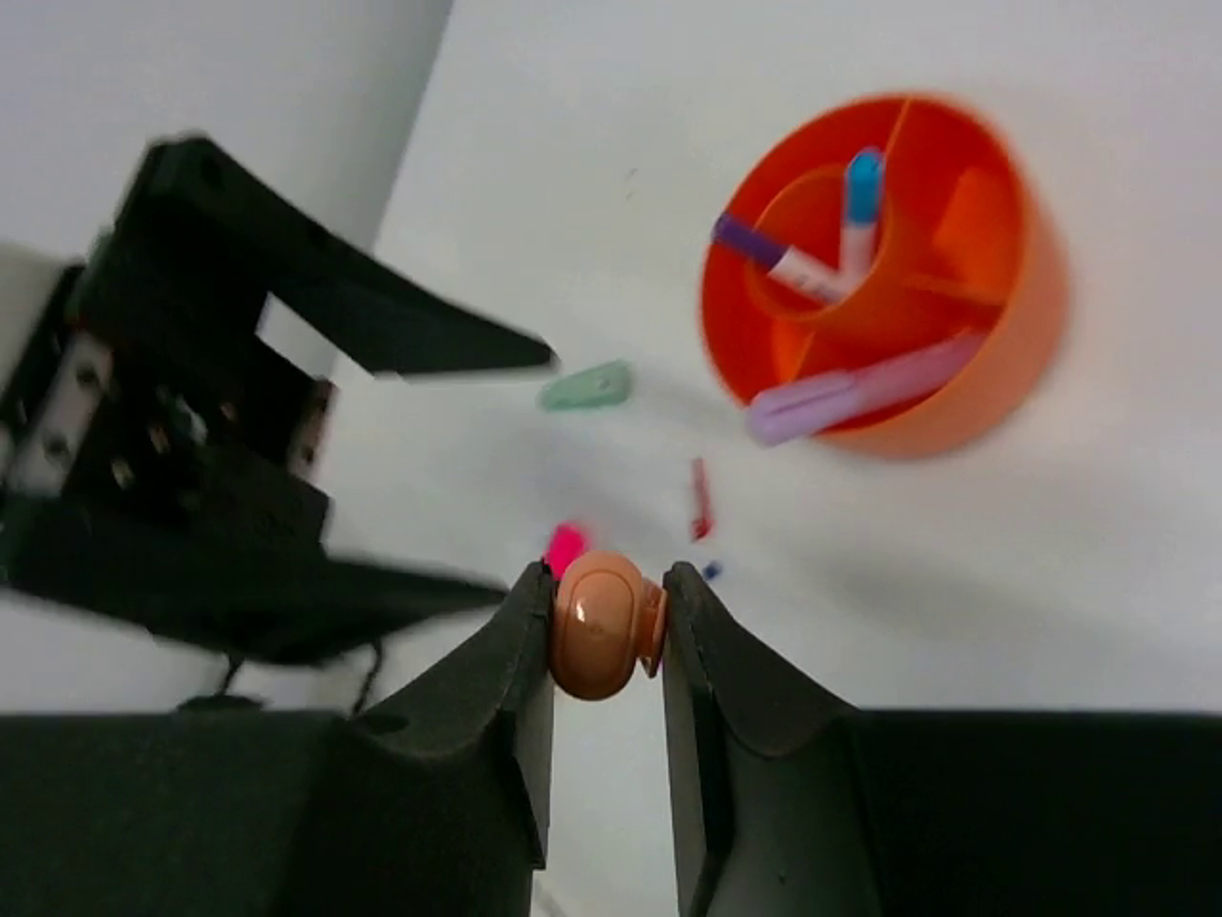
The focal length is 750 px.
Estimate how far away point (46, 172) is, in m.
0.67
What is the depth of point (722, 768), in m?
0.07
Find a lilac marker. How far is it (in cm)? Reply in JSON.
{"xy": [860, 390], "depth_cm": 30.9}
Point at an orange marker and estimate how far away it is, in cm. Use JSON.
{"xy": [608, 635], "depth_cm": 12.0}
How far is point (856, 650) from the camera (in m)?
0.39
